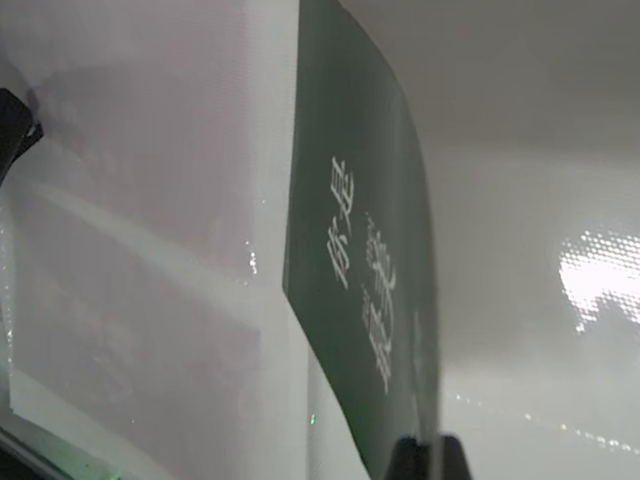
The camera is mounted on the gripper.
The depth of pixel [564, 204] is 5.7 in.
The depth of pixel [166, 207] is 9.2 in.
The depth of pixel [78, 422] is 13.1 in.
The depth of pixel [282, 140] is 7.4 in.
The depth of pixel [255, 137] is 7.7 in.
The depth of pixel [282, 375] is 9.0 in.
